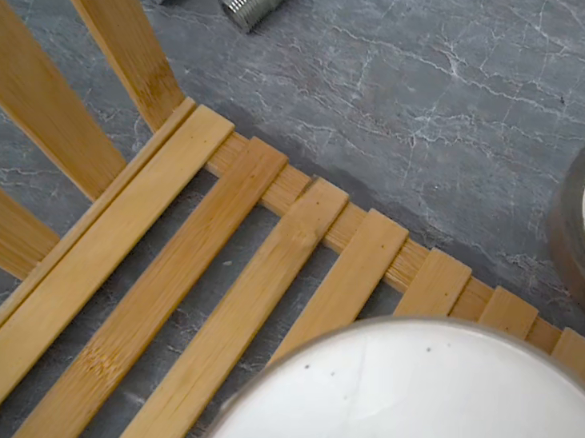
camera range to the spot at (279, 100) (inches) = 12
closer: the spot at (27, 299) or the spot at (352, 352) = spot at (352, 352)
the spot at (152, 272) camera range (inches) = 10
the spot at (211, 382) z-depth (inches) = 9
estimated 3D distance, the spot at (211, 382) to the spot at (352, 352) (inches) = 5
